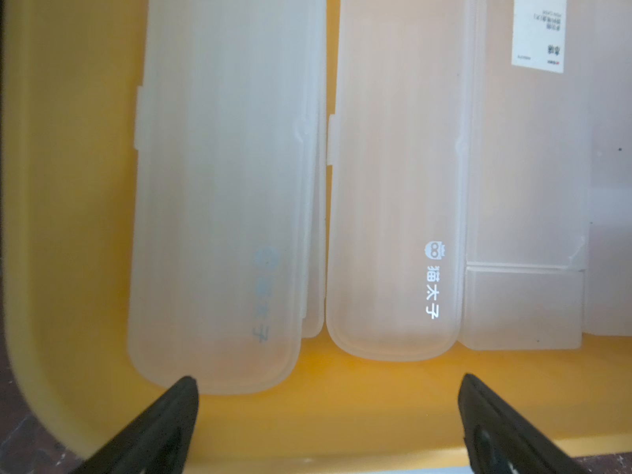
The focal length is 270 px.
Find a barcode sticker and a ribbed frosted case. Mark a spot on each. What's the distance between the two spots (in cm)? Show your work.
Barcode sticker: at (540, 20), depth ≈ 14.7 cm
Ribbed frosted case: at (226, 121), depth ≈ 11.6 cm
Gap in the image plane ≈ 17.4 cm
Depth gap = 14.7 − 11.6 = 3.1 cm
Total distance = √(gap in the image plane² + depth gap²) = √(17.4² + 3.1²) = 17.7 cm
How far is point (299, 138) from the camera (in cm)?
11.9
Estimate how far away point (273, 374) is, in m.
0.116
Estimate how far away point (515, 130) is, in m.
0.147
